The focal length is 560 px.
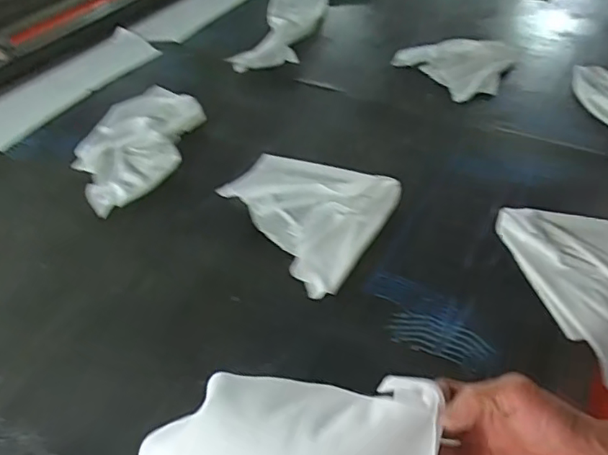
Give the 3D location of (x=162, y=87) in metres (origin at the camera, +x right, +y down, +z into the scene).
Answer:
(-0.260, -0.257, 1.021)

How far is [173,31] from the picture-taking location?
1.44m

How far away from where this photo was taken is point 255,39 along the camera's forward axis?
1185 mm

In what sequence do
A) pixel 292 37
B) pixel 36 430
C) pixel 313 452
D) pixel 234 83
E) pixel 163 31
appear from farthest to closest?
pixel 163 31, pixel 292 37, pixel 234 83, pixel 36 430, pixel 313 452

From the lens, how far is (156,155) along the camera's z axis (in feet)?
2.88

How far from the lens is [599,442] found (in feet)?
1.22

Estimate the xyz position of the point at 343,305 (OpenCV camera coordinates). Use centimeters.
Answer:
(4.7, 9.3, 66.0)

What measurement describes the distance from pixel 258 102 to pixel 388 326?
1.731 ft

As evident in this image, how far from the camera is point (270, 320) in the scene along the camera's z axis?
645 mm

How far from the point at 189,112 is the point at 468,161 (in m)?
0.48

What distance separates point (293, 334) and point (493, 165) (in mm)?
448

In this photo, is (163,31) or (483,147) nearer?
(483,147)

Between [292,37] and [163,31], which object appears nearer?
[292,37]

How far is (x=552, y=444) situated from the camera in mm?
365

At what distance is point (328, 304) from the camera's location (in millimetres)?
661

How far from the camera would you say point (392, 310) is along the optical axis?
2.156 ft

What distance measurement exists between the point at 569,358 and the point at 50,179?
767 millimetres

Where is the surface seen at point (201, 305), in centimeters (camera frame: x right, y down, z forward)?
(-12.3, 9.4, 66.6)

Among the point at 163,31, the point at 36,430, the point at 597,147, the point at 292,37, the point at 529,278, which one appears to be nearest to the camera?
the point at 36,430

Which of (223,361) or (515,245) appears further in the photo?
(515,245)

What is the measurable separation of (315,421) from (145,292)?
1.129 feet

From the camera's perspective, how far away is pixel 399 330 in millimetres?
639

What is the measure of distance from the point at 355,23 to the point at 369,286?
29.96 inches
